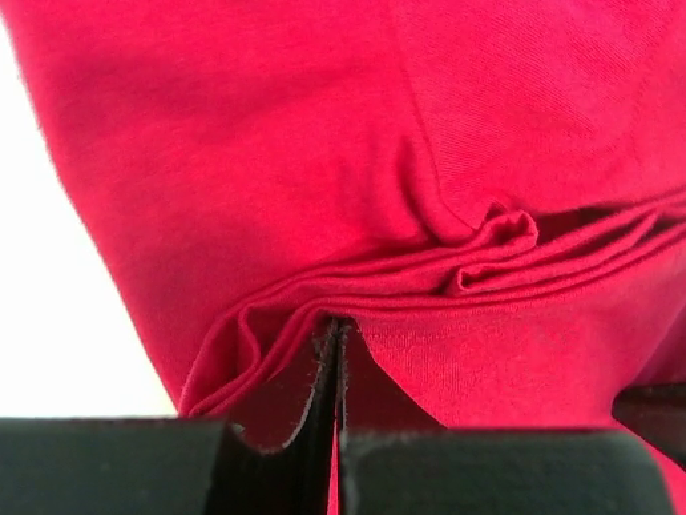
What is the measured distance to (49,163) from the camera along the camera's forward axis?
11.3cm

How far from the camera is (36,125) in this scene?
0.360ft

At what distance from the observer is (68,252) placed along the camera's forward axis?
12.1 cm

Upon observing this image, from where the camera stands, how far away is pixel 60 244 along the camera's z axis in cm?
12.0

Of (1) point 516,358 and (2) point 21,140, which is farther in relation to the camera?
(1) point 516,358

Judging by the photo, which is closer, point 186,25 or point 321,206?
point 186,25

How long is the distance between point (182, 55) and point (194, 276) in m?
0.051

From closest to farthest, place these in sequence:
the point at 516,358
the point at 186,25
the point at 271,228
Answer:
the point at 186,25
the point at 271,228
the point at 516,358

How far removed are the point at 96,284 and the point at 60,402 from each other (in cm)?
3.7

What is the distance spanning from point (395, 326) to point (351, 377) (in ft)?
0.171

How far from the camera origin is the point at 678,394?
0.181 metres

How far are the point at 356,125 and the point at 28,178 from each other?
7.3 cm

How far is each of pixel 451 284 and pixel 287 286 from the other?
4.5cm

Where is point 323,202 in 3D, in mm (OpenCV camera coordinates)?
(-5, -14, 131)

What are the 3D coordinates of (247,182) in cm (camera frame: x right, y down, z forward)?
(-2.3, -1.8, 12.5)

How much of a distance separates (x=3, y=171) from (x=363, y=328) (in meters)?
0.093

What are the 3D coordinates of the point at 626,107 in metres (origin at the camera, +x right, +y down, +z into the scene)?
(0.076, -0.040, 0.137)

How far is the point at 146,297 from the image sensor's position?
0.426 feet

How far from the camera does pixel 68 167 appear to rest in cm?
11.4

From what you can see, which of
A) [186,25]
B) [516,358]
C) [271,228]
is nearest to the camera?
[186,25]

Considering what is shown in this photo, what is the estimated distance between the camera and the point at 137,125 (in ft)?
0.376

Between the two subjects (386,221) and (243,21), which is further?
(386,221)

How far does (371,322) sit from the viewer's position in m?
0.145
